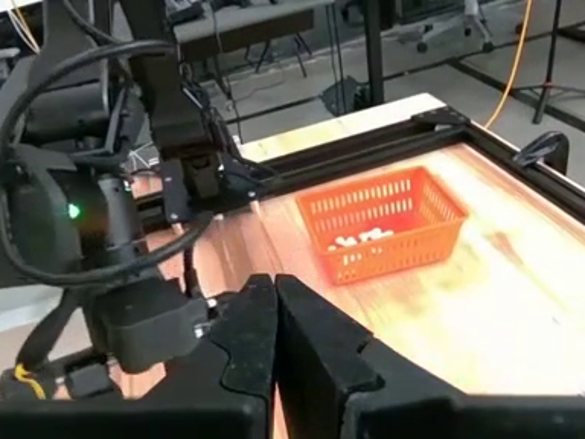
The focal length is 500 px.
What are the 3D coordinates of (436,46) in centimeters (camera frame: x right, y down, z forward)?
(95.9, -116.9, 343.6)

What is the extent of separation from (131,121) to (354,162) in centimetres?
42.7

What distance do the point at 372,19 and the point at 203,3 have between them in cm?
167.3

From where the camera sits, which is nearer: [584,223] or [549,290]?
[549,290]

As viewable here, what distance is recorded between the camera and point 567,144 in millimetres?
640

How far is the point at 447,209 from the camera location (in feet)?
1.760

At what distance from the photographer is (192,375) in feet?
0.202

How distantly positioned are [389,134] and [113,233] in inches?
20.78

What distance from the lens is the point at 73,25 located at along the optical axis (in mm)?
336

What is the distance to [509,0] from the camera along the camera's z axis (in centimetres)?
351.7

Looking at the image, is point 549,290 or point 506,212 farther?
point 506,212

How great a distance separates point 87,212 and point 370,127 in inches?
23.26

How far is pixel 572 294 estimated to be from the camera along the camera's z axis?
474 millimetres

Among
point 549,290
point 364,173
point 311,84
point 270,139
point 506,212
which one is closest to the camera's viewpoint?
point 549,290

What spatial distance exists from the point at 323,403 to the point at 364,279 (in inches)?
18.20

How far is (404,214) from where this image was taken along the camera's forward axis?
0.596m

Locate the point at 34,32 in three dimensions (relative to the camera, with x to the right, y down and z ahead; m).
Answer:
(-1.467, -1.064, 2.619)

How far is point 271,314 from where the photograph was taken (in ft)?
0.272

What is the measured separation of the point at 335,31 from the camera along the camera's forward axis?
347.4 cm

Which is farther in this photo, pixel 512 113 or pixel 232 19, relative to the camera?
pixel 512 113

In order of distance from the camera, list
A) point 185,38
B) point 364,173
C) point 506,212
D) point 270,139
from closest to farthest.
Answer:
point 506,212 → point 364,173 → point 270,139 → point 185,38

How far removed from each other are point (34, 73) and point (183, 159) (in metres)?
0.311

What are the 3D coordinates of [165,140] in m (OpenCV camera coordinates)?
(-0.155, -0.096, 0.585)
